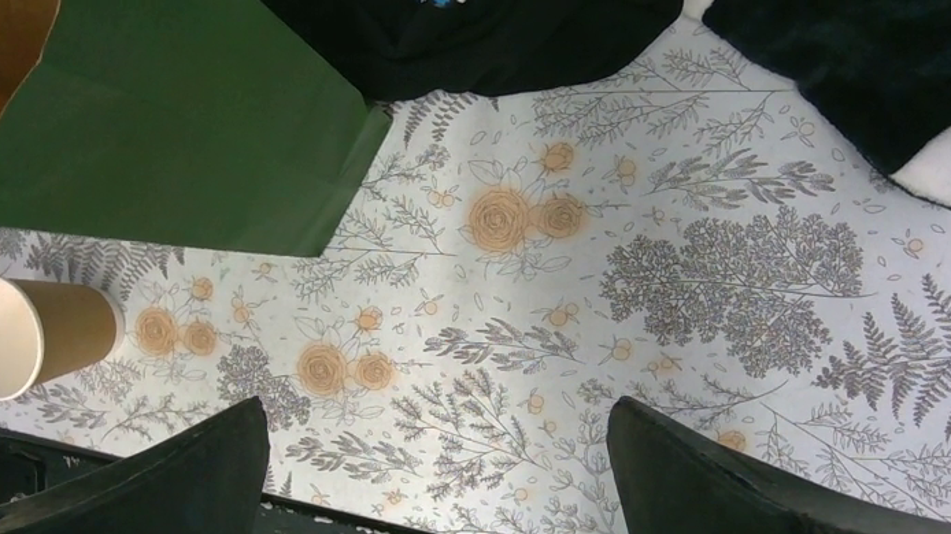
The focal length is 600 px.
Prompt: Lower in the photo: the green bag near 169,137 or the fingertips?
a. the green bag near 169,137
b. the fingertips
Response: b

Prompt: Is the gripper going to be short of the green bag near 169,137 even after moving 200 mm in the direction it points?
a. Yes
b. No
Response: b

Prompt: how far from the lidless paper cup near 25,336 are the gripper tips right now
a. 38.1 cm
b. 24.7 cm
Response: a

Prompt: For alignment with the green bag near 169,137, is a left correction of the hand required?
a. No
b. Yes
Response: b

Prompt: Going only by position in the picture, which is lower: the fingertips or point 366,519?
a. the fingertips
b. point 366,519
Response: b

